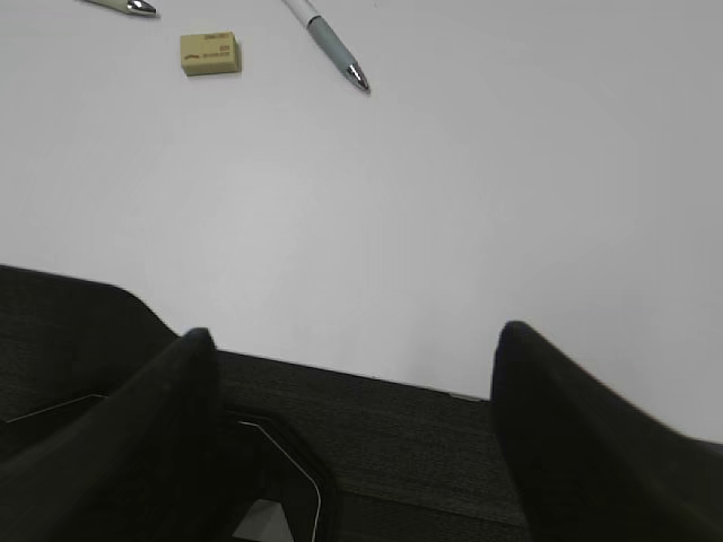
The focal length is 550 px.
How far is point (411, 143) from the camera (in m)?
0.325
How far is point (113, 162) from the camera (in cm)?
32.3
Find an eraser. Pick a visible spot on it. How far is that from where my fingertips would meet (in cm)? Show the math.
Where the fingertips would meet: pixel (358, 366), depth ≈ 12.1 cm
Eraser: pixel (211, 53), depth ≈ 32.8 cm
Ahead = object depth − fingertip depth = 32.8 − 12.1 = 20.7 cm
Right of the fingertips ≈ -8.8 cm
Down from the fingertips ≈ -14.1 cm
Total distance = √(ahead² + right² + down²) = √(20.7² + (-8.8)² + (-14.1)²) = 26.5 cm
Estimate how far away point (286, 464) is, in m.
0.855
